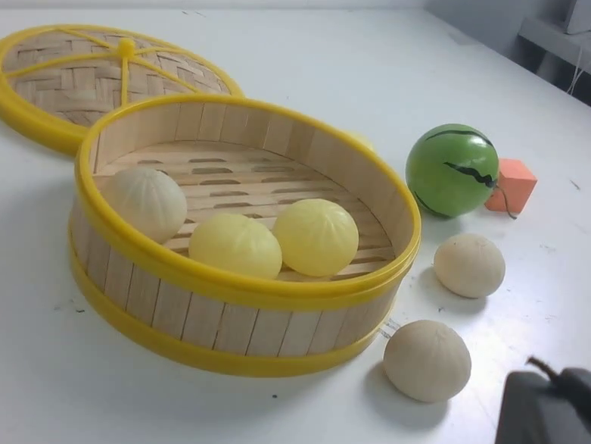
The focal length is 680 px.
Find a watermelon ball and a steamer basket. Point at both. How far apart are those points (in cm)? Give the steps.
Watermelon ball: pixel (451, 161), depth ≈ 54.2 cm
Steamer basket: pixel (253, 157), depth ≈ 53.0 cm
Difference in the image plane ≈ 15.7 cm
Depth difference = 54.2 − 53.0 = 1.2 cm
Total distance = √(difference in the image plane² + depth difference²) = √(15.7² + 1.2²) = 15.7 cm
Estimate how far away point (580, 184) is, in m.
0.721
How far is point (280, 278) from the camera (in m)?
0.417
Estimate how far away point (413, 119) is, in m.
0.749
